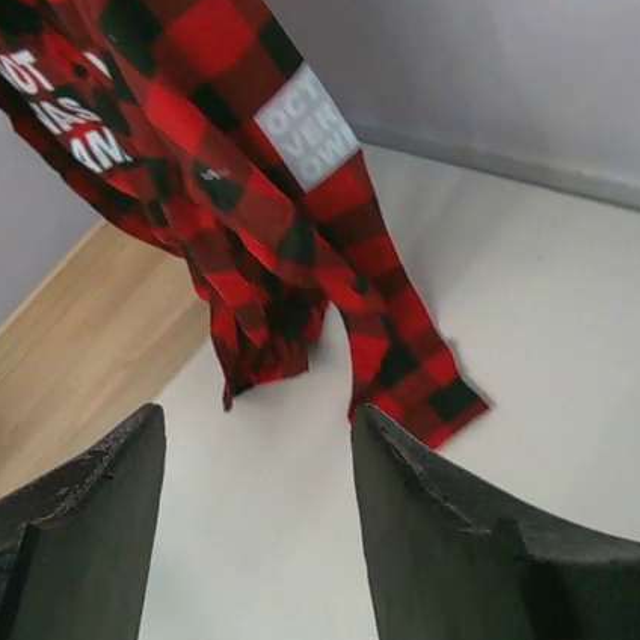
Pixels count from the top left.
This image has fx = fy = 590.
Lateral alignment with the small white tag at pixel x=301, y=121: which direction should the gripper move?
right

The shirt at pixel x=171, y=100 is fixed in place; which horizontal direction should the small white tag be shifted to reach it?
left

